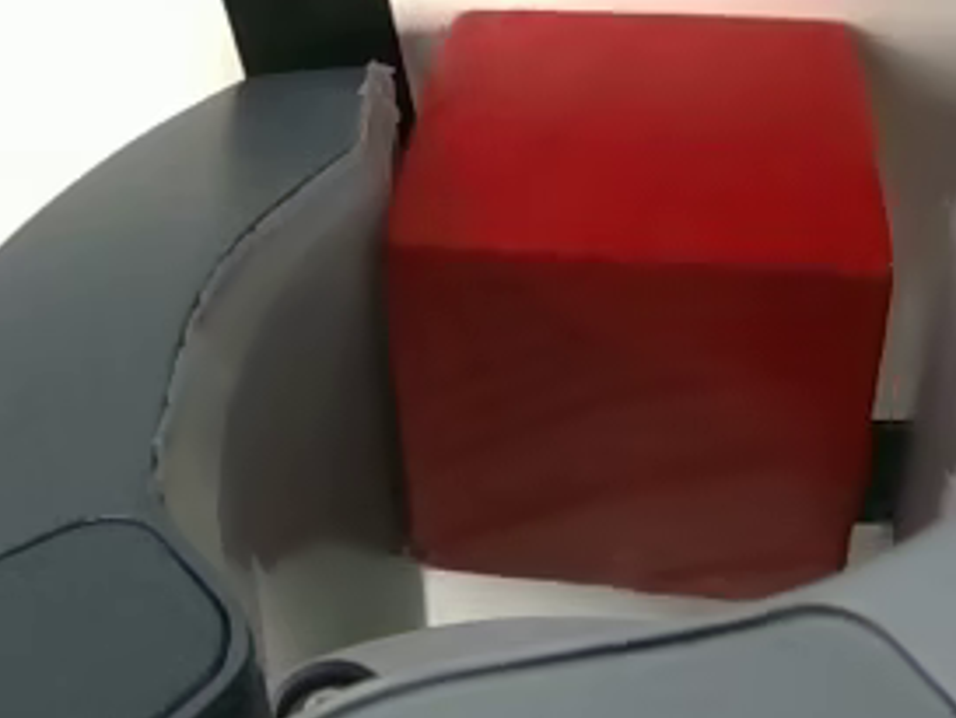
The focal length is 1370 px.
What's the small matte red cube's width? Reply in plain English. -> The width of the small matte red cube is 39 mm.
